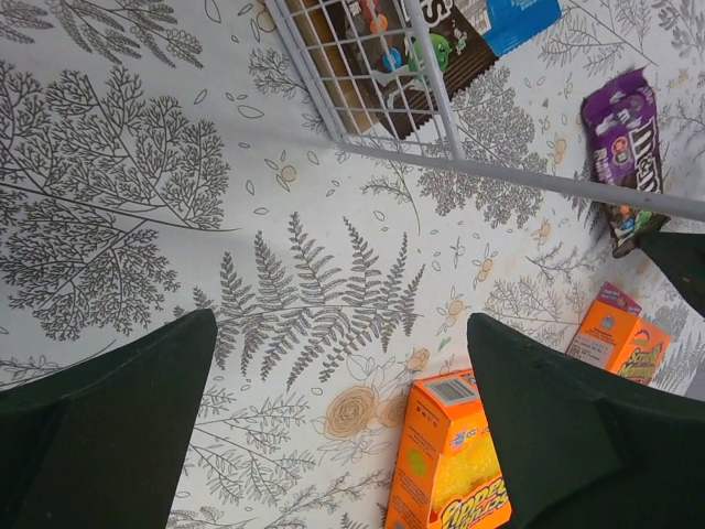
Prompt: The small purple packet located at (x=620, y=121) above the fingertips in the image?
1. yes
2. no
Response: 1. yes

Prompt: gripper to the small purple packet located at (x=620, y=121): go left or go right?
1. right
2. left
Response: 1. right

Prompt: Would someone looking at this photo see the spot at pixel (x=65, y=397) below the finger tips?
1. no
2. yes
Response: 2. yes

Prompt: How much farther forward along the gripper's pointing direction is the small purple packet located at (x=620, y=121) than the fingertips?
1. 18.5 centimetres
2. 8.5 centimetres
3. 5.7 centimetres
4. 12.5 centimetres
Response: 1. 18.5 centimetres

